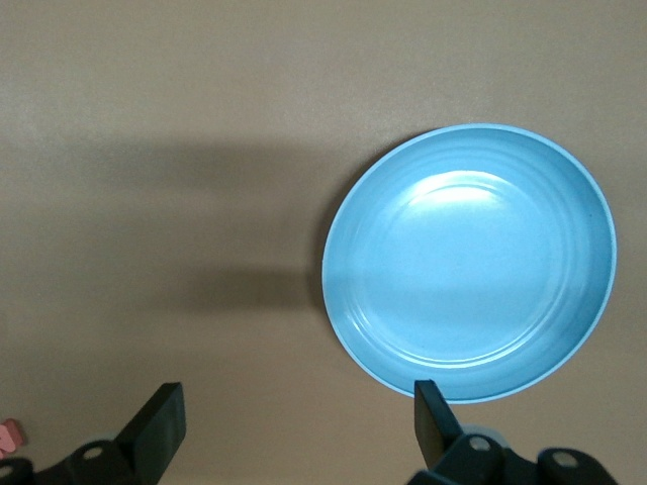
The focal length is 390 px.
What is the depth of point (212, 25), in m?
0.250
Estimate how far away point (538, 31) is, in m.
0.250
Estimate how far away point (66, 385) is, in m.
0.309
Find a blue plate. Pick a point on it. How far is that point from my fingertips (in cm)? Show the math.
Where the fingertips would meet: at (299, 386), depth ≈ 16.4 cm
Blue plate: at (468, 273), depth ≈ 28.3 cm
Ahead = object depth - fingertip depth = 28.3 - 16.4 = 11.9 cm
Right of the fingertips ≈ 11.4 cm
Down from the fingertips ≈ -3.9 cm
Distance = sqrt(ahead^2 + right^2 + down^2) = sqrt(11.9^2 + 11.4^2 + (-3.9)^2) = 16.9 cm
